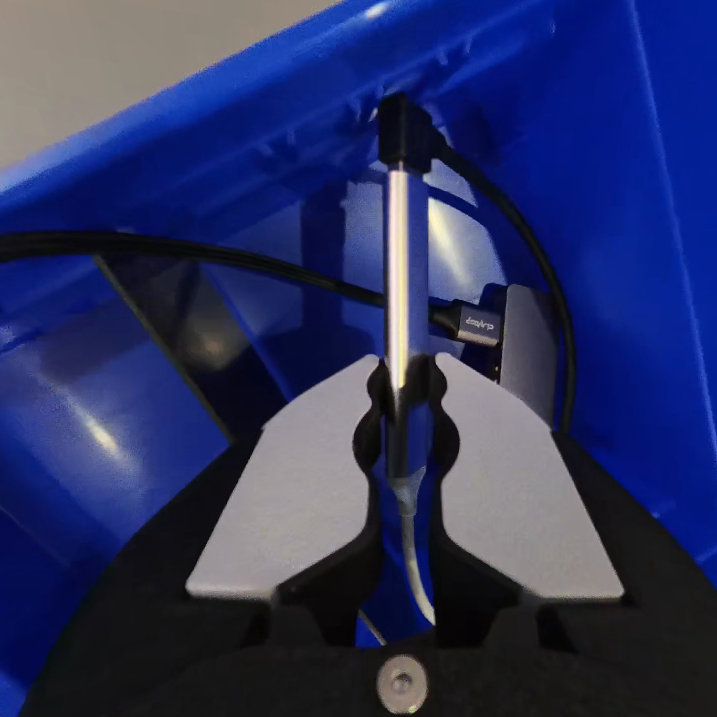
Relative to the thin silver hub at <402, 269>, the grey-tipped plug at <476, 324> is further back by 5 cm.
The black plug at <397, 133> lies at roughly 11 cm from the camera.
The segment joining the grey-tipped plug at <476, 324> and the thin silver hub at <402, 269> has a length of 6 cm.
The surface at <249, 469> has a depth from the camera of 9 cm.
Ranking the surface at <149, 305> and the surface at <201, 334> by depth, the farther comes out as the surface at <201, 334>.
